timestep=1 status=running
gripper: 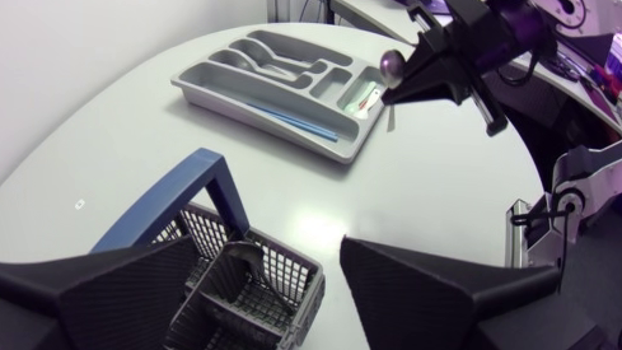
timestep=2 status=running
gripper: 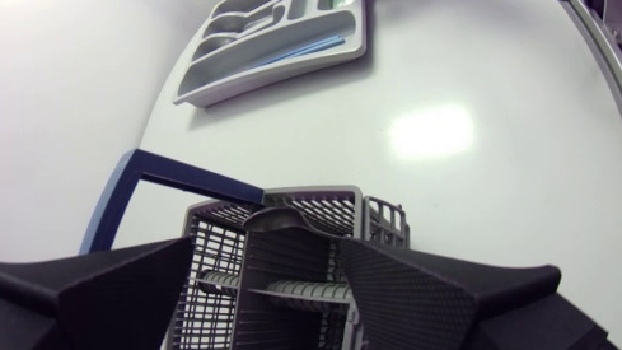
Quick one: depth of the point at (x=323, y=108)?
34.4 cm
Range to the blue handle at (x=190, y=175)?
13.7 cm
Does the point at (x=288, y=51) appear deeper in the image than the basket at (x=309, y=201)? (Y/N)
Y
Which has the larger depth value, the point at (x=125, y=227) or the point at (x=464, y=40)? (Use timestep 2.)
the point at (x=125, y=227)
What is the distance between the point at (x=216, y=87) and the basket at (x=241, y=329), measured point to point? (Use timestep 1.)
46.5 cm
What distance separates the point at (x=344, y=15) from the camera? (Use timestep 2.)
34.5 cm
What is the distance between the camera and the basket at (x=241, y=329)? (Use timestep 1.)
22.4 cm
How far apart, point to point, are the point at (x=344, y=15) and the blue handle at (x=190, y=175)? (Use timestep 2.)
31.7 cm
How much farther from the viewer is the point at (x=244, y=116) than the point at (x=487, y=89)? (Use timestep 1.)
23.8 cm
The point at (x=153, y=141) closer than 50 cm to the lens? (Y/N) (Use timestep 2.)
N
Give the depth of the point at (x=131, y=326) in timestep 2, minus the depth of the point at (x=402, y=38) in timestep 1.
-76.0 cm
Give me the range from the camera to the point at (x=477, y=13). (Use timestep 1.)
17.1 cm
